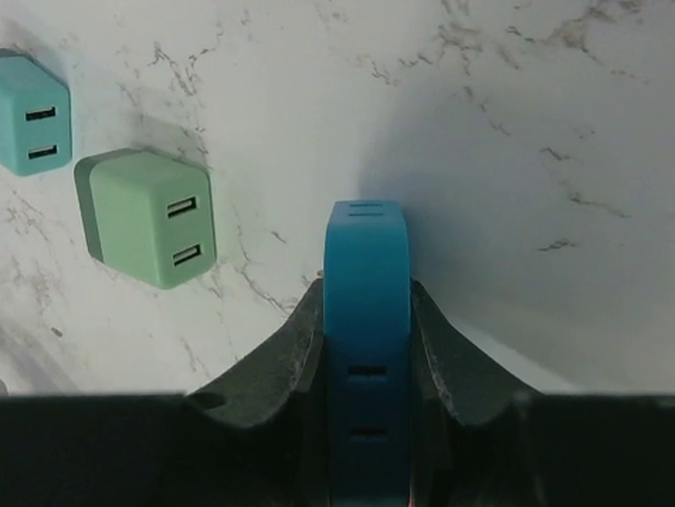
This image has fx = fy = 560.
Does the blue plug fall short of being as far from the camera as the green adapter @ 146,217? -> yes
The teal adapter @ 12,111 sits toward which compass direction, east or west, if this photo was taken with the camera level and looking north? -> west
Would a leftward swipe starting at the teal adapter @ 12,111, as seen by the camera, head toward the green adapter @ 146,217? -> no
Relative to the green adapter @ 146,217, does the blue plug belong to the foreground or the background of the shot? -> the foreground
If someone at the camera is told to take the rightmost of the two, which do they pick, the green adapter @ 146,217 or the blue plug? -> the blue plug
